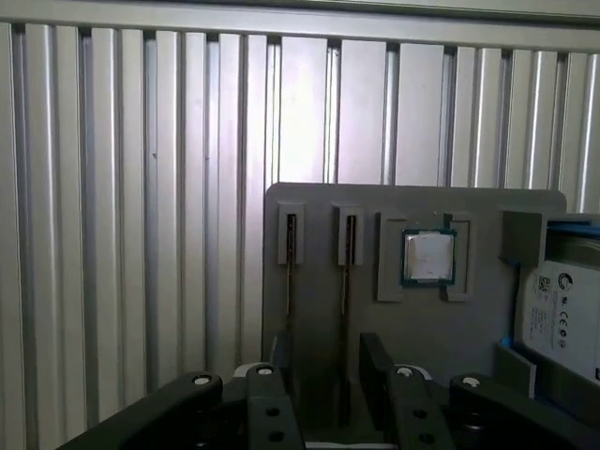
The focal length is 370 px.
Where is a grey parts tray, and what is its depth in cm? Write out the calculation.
Pixel: (442, 330)
Endpoints: (263, 301), (512, 308)
Size in the image = sqrt((512 - 263)^2 + (308 - 301)^2) = 249 px
Actual size ≈ 17.1 cm
Distance from the camera = focal length * actual size / size in the image = 370 * 17.1 / 249 = 25.4 cm
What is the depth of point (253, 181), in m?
0.243
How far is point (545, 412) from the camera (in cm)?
9.1
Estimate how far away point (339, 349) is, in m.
0.247
